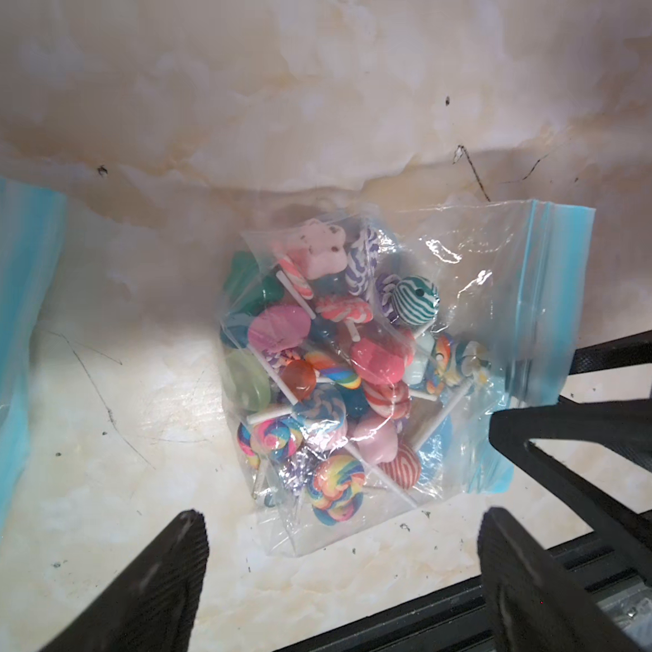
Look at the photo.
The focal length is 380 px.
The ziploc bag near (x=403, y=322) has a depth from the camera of 15.6 centimetres.
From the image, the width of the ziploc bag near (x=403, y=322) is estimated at 14.0 centimetres.
